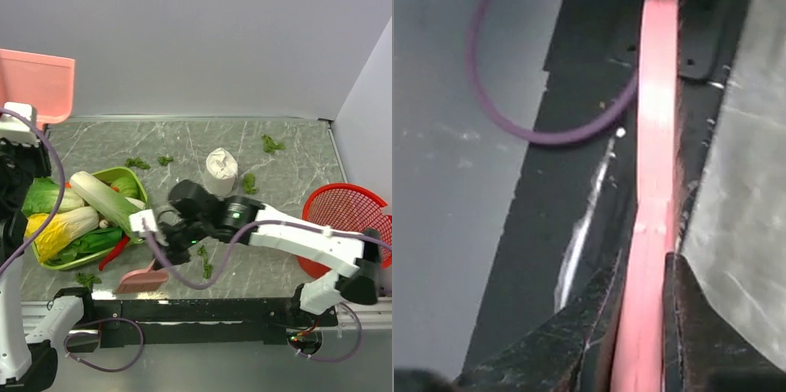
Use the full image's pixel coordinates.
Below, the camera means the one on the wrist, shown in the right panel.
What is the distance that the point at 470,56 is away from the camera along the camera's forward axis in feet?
1.436

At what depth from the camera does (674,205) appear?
16.2 cm

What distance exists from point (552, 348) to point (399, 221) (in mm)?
371

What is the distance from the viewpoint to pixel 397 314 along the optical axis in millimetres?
428

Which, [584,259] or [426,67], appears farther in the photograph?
[426,67]

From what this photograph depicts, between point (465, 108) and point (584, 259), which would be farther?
point (465, 108)

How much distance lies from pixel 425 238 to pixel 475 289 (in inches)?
2.04

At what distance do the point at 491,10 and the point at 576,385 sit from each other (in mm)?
404

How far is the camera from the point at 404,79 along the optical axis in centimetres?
45.1

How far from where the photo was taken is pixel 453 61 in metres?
0.442

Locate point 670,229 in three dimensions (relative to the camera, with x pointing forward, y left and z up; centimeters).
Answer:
(15.0, -2.0, -0.8)

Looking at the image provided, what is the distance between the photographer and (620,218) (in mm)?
398

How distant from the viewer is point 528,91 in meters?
0.424

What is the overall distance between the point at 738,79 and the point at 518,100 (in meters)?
0.152

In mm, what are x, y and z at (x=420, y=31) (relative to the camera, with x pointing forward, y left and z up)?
(453, 122, 121)

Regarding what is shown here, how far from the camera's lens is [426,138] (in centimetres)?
44.0

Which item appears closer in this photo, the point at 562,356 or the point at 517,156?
the point at 562,356
